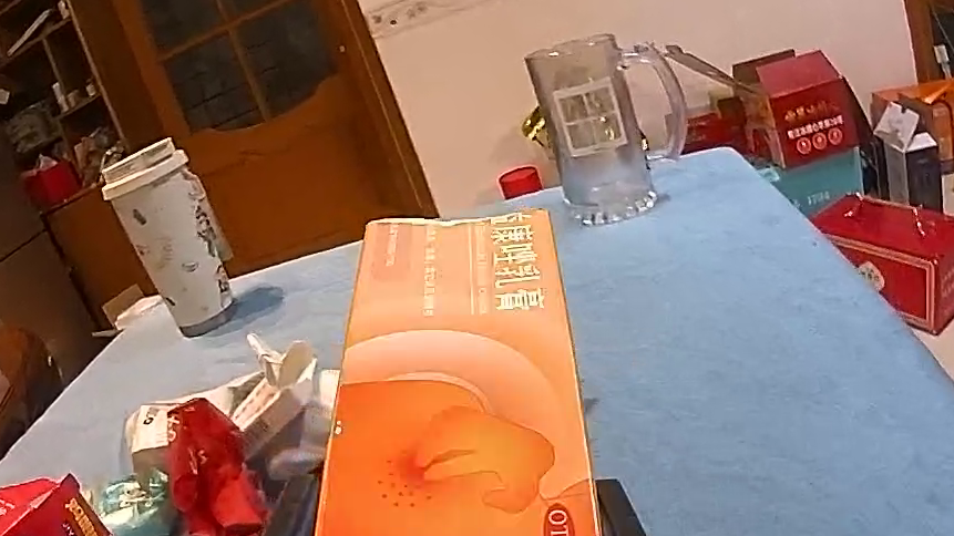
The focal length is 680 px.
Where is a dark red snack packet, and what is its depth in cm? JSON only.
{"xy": [216, 494], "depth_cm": 32.4}
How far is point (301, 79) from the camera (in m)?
2.423
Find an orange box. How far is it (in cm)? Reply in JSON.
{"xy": [457, 500], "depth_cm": 10.6}
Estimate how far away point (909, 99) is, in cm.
165.5
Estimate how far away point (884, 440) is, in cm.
24.6
